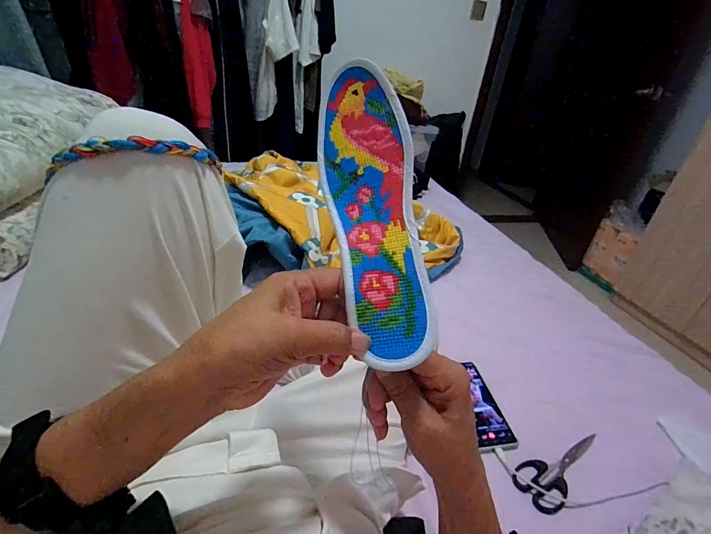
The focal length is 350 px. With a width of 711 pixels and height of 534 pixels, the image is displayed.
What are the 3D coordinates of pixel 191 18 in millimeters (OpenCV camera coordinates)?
(-651, -984, 1406)

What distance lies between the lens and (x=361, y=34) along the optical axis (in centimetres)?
221.0

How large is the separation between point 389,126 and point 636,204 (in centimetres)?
231.1

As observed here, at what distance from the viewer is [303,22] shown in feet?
5.10

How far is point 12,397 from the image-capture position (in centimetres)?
27.0

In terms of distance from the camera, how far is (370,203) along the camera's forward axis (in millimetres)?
273

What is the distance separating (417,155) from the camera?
208.4 cm

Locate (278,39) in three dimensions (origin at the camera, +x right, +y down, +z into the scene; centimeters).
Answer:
(-32.8, -97.2, 151.6)

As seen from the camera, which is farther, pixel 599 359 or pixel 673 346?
pixel 673 346

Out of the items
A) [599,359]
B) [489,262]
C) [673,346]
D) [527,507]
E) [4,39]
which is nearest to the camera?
[527,507]

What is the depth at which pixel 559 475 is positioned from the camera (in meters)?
0.51

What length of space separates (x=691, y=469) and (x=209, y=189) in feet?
2.26

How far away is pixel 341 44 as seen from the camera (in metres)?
2.25

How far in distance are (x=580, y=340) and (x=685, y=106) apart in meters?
1.75

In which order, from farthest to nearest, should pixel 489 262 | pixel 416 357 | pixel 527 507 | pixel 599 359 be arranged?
pixel 489 262
pixel 599 359
pixel 527 507
pixel 416 357

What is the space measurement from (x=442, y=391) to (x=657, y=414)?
0.62 m

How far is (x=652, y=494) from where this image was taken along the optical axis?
18.34 inches

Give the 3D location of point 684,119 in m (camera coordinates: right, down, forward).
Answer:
(1.594, -0.715, 1.717)

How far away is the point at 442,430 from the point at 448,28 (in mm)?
2513

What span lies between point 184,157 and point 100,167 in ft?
0.20

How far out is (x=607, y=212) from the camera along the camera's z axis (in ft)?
7.10

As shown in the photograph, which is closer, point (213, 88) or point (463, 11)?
point (213, 88)
